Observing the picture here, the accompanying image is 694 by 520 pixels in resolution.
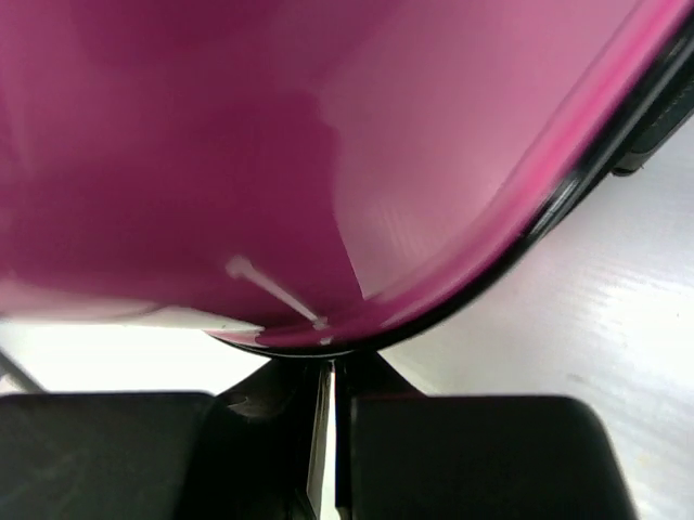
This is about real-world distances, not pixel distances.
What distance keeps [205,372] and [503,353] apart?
17.5 cm

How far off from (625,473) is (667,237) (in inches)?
3.86

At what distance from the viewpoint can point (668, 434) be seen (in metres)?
0.167

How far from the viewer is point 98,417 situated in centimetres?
3.3

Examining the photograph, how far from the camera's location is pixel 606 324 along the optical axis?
181mm

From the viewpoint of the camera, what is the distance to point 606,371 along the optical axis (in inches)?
7.03

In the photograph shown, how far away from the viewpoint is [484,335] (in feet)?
0.657

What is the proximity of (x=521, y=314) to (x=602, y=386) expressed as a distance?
0.043 metres

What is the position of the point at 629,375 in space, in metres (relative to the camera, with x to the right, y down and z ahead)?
(0.116, 0.046, 0.175)

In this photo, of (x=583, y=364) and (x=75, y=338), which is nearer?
(x=583, y=364)

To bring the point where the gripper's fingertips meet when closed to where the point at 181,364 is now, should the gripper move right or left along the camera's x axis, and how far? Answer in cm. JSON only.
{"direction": "left", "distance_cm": 10.1}

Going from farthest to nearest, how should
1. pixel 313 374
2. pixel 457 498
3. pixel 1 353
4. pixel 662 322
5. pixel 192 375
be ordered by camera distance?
pixel 1 353, pixel 192 375, pixel 662 322, pixel 313 374, pixel 457 498

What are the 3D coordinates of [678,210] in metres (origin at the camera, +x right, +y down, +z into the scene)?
(0.137, -0.022, 0.177)

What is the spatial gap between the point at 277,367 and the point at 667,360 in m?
0.164

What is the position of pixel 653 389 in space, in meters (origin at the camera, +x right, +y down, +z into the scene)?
(0.123, 0.051, 0.171)

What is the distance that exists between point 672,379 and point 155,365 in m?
0.280

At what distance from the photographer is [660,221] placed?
7.04 inches

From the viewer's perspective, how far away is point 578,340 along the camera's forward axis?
0.605ft

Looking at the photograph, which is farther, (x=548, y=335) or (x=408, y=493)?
(x=548, y=335)

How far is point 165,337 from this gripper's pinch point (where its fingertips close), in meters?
0.178

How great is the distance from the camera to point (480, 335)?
0.201 m

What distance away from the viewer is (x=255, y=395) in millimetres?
77

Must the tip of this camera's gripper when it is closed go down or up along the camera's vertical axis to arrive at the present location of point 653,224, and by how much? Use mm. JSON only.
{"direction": "up", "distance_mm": 35}

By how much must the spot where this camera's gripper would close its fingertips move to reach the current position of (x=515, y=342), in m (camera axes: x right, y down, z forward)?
(0.081, 0.017, 0.045)

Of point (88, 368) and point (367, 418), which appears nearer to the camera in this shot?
point (367, 418)

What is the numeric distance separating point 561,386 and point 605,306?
0.039m

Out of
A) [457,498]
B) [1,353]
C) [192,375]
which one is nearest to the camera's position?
[457,498]
